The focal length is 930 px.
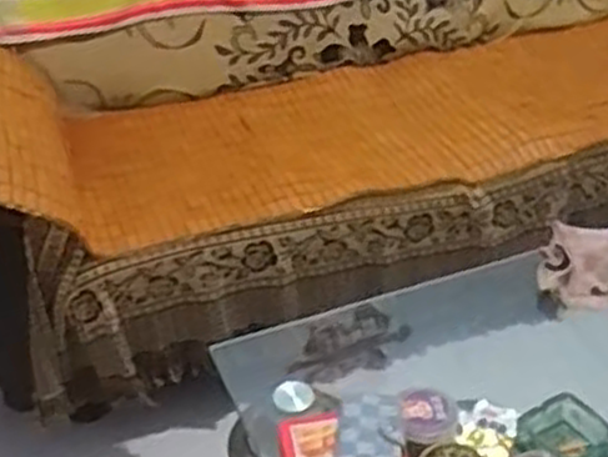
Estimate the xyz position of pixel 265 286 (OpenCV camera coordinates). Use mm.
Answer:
(-67, 100, 1633)

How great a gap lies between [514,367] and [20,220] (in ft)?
3.251

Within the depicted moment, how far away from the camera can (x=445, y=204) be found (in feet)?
5.554

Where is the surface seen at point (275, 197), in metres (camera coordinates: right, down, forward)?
(-0.049, -0.053, 1.602)

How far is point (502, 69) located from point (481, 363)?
640 mm

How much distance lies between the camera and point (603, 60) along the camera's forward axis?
2031 millimetres

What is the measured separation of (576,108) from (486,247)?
352mm

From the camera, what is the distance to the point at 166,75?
189.8cm

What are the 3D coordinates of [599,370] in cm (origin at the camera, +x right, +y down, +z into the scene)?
(56.9, 27.2, 178.6)

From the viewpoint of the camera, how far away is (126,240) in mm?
1570

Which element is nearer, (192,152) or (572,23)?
(192,152)

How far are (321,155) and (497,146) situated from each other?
35.2cm

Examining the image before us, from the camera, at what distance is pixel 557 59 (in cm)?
204.3

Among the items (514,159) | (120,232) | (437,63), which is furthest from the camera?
(437,63)

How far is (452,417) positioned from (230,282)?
0.589 m

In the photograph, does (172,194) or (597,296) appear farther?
(172,194)

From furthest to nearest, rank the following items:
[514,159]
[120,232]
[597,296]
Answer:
[514,159] → [120,232] → [597,296]

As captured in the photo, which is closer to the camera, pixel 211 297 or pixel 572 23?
pixel 211 297

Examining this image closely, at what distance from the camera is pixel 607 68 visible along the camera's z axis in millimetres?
2000

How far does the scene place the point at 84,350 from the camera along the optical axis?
1.599 metres

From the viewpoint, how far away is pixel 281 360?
150.6cm

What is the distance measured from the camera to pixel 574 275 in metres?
1.334

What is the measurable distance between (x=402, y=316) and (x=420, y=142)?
0.349 metres
